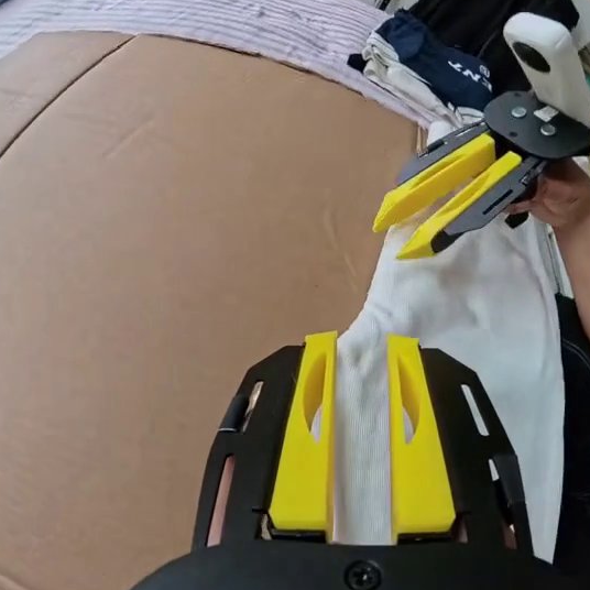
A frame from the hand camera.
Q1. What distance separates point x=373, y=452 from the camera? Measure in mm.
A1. Roughly 245mm.

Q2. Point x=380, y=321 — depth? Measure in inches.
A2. Around 11.3in.

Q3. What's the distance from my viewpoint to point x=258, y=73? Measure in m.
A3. Somewhere near 0.460m.

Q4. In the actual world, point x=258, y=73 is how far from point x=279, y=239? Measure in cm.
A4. Roughly 35.3cm.

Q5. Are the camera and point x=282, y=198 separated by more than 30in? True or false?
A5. False.

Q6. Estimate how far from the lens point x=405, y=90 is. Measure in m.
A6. 0.536m or so.

